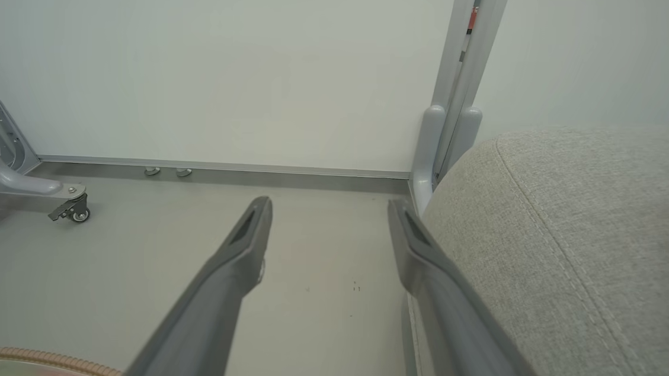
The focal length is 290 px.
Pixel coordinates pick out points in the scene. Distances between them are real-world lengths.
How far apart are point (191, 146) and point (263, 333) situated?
1.358 feet

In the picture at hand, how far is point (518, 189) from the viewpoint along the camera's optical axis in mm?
213

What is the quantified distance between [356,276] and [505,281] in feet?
1.13

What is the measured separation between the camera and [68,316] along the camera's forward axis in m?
0.43

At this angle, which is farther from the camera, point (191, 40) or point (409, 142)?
point (409, 142)

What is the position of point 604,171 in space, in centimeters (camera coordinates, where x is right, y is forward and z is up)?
(18.0, 19.5, 1.1)

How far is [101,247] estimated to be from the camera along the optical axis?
538 millimetres

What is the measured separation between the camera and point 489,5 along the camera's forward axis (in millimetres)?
426

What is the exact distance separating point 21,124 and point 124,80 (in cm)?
32.5

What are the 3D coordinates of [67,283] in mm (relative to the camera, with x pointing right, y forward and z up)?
(-469, 474, -170)

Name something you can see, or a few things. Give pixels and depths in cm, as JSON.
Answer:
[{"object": "grey seat", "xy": [580, 242], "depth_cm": 16.4}]

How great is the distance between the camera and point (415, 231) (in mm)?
95

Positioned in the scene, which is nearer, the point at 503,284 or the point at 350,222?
the point at 503,284

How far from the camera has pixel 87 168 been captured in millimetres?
727

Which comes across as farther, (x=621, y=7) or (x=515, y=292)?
(x=621, y=7)

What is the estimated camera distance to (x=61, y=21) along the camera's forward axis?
0.46 meters

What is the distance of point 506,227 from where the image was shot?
0.20m

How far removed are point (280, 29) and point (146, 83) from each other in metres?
0.28
